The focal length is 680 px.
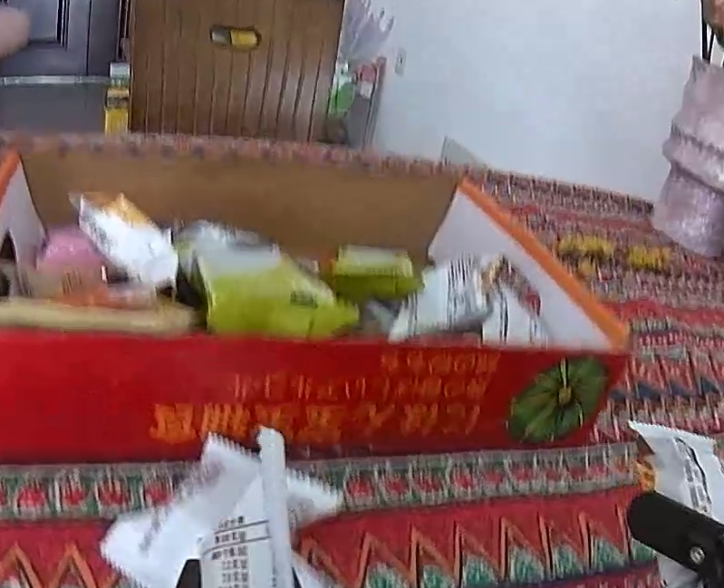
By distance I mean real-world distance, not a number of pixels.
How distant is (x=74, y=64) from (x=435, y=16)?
3.339 meters

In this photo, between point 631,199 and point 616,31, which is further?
point 616,31

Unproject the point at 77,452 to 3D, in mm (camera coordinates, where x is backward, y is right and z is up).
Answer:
(-263, -120, -66)

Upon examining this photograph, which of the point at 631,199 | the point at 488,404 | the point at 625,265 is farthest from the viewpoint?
the point at 631,199

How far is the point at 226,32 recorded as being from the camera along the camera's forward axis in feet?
3.918

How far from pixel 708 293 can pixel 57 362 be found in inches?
26.01

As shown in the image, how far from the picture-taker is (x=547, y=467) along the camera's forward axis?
0.339 m

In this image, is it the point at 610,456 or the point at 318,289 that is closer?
the point at 318,289

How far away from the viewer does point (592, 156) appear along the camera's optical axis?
48.14 inches

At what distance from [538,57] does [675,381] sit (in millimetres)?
1087

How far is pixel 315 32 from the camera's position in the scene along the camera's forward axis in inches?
48.43

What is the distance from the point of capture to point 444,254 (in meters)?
0.515

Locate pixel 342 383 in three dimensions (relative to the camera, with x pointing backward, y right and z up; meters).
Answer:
(-0.281, -0.008, -0.037)

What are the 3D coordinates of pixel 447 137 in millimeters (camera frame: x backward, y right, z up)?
(-1768, 233, 419)

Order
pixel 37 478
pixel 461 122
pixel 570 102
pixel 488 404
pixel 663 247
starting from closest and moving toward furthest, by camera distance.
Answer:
pixel 37 478 < pixel 488 404 < pixel 663 247 < pixel 570 102 < pixel 461 122

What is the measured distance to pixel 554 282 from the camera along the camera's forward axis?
0.397 metres

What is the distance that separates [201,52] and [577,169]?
738 mm

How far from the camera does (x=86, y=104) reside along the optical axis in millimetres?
3723

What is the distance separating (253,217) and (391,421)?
0.224m

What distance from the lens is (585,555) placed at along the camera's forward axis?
286mm

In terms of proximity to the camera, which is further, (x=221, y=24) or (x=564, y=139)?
(x=564, y=139)

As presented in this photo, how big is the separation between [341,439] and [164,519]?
0.317 feet

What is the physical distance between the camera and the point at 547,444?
34.9cm
